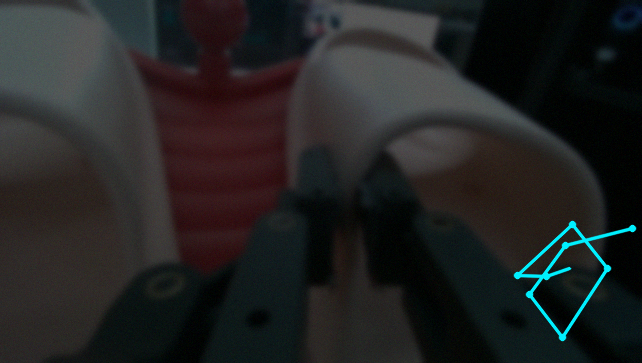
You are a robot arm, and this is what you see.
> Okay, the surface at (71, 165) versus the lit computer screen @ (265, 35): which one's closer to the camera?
surface at (71, 165)
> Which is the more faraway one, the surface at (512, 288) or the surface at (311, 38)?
surface at (311, 38)
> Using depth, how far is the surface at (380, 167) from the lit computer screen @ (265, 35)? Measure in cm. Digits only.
173.4
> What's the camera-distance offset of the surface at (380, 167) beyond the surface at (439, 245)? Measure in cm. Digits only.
3.0
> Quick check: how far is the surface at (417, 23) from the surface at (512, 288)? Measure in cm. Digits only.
164.3
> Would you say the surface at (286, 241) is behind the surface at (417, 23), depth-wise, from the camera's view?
no
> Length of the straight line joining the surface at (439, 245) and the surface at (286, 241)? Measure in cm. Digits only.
3.1
